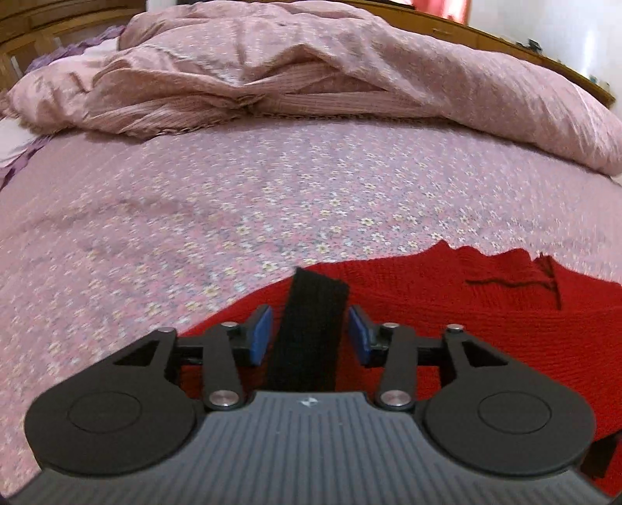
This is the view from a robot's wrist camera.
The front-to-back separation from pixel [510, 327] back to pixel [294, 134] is 22.6 cm.
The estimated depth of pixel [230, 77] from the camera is 38.6 cm.
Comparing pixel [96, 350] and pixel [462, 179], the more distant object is pixel [462, 179].
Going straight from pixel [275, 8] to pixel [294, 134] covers 68.7 cm.
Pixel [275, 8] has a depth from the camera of 70.9 cm.
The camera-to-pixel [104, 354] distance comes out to 15.4 cm.
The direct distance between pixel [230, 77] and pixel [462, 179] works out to 37.1 cm.
